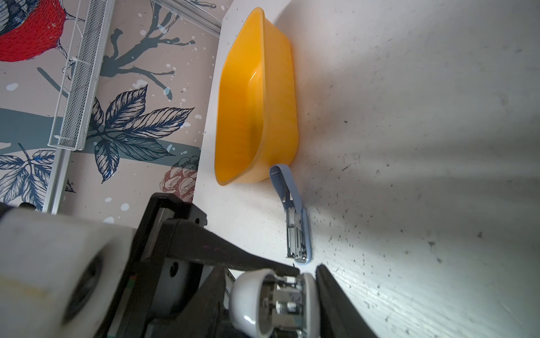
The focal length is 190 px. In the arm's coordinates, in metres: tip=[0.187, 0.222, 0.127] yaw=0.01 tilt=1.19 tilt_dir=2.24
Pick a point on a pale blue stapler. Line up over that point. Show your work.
Pale blue stapler: at (296, 225)
Going straight down, the gripper lands at: (267, 274)
Offset right in the image ~ -0.083 m, after correcting for the viewing angle (in raw pixels, the point is right of the landing spot)
Offset up in the image ~ 0.031 m
Image right, in the arm's axes = (cos(yaw), sin(yaw)) = (cos(0.01), sin(0.01)) = (1.000, 0.010)
Image up, in the arm's axes = (-sin(yaw), cos(yaw)) = (-0.010, 1.000)
Move = offset right * image right + offset up * image up = -0.083 * (1.000, 0.010) + 0.031 * (-0.010, 1.000) = (-0.083, 0.030) m
Target = tip + move = (0.187, 0.222) + (-0.083, 0.030) = (0.104, 0.252) m
Length of the move = sqrt((-0.083)**2 + 0.030**2) = 0.088 m
Lined up before the move (within 0.02 m)? 0.088 >= 0.02, so no
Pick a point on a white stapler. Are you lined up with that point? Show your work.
White stapler: at (272, 304)
Going straight down, the gripper lands at: (267, 274)
Offset right in the image ~ 0.007 m
Offset up in the image ~ -0.010 m
Image right, in the arm's axes = (cos(yaw), sin(yaw)) = (cos(0.01), sin(0.01)) = (1.000, 0.010)
Image up, in the arm's axes = (-sin(yaw), cos(yaw)) = (-0.010, 1.000)
Move = offset right * image right + offset up * image up = 0.007 * (1.000, 0.010) + (-0.010) * (-0.010, 1.000) = (0.007, -0.010) m
Target = tip + move = (0.187, 0.222) + (0.007, -0.010) = (0.194, 0.212) m
Length of the move = sqrt(0.007**2 + (-0.010)**2) = 0.012 m
Lined up (within 0.02 m)? 0.012 < 0.02, so yes
